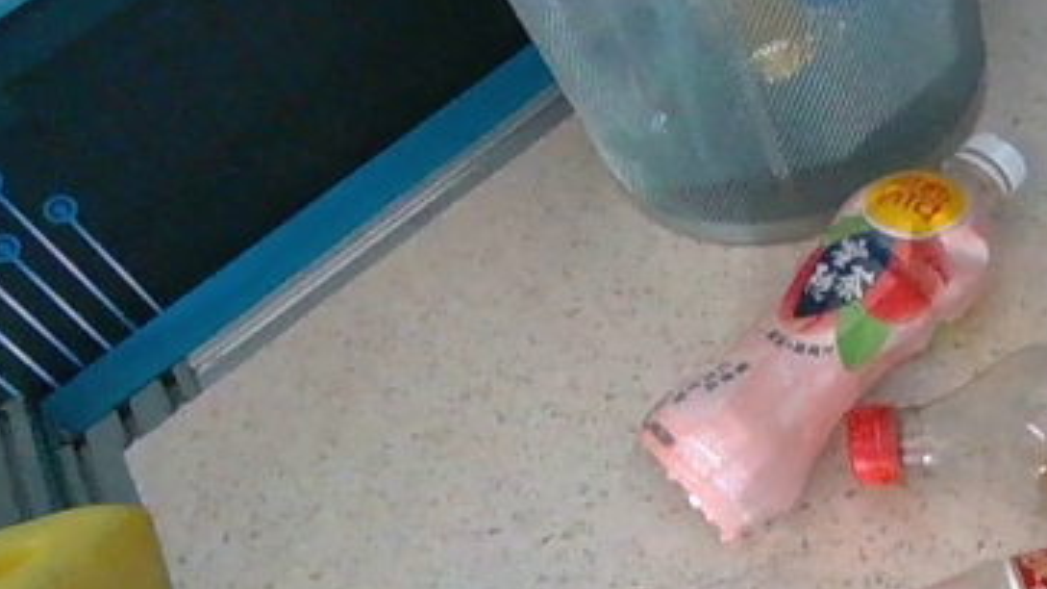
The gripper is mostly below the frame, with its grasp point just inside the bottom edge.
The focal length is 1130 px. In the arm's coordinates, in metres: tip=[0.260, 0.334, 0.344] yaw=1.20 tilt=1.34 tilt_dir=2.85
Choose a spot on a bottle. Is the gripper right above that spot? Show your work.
Bottle: pixel (898, 264)
Going straight down, the gripper lands: below the image
Offset right in the image ~ 0.019 m
Offset up in the image ~ 0.263 m
Image right, in the arm's axes = (cos(yaw), sin(yaw)) = (cos(1.20), sin(1.20)) = (0.362, 0.932)
Image up, in the arm's axes = (-sin(yaw), cos(yaw)) = (-0.932, 0.362)
Move = offset right * image right + offset up * image up = 0.019 * (0.362, 0.932) + 0.263 * (-0.932, 0.362) = (-0.238, 0.113) m
New position = tip + move = (0.260, 0.334) + (-0.238, 0.113) = (0.022, 0.447) m
Distance to move = sqrt((-0.238)**2 + 0.113**2) = 0.263 m
Lined up (within 0.02 m)? 0.263 >= 0.02, so no
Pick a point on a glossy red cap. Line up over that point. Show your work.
Glossy red cap: pixel (872, 428)
Going straight down, the gripper lands: below the image
Offset right in the image ~ -0.004 m
Offset up in the image ~ 0.203 m
Image right, in the arm's axes = (cos(yaw), sin(yaw)) = (cos(1.20), sin(1.20)) = (0.362, 0.932)
Image up, in the arm's axes = (-sin(yaw), cos(yaw)) = (-0.932, 0.362)
Move = offset right * image right + offset up * image up = -0.004 * (0.362, 0.932) + 0.203 * (-0.932, 0.362) = (-0.191, 0.070) m
New position = tip + move = (0.260, 0.334) + (-0.191, 0.070) = (0.069, 0.404) m
Distance to move = sqrt((-0.191)**2 + 0.070**2) = 0.203 m
Lined up to begin with (within 0.02 m)? 0.203 >= 0.02, so no
